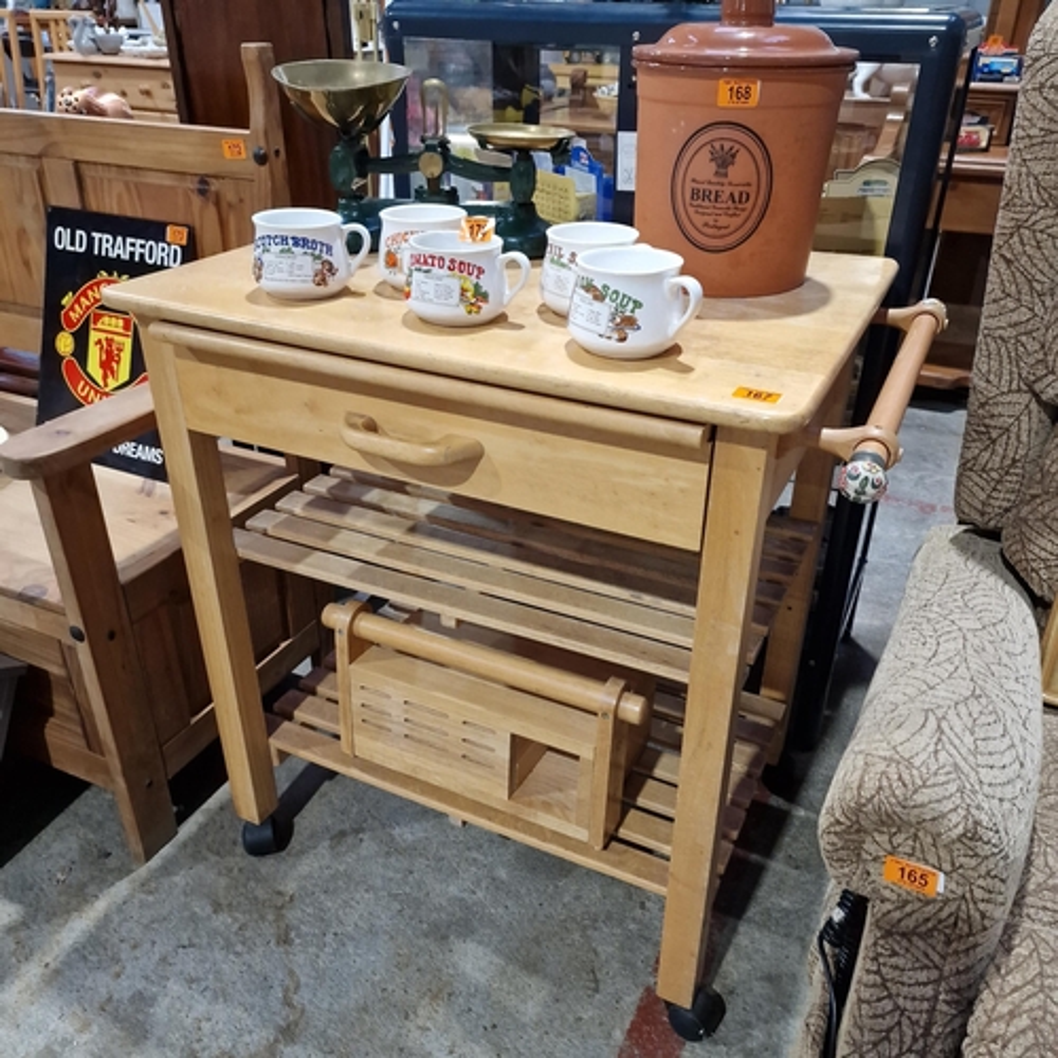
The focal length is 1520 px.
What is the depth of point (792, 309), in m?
1.723
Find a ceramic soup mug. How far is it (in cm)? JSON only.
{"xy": [631, 301], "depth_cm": 155.6}
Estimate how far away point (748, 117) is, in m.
1.637
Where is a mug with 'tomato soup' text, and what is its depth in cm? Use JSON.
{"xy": [460, 278], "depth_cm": 165.0}
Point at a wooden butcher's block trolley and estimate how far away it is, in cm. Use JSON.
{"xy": [525, 553], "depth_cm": 194.9}
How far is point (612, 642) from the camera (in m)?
1.823
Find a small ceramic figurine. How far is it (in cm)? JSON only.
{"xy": [92, 104], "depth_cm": 268.8}
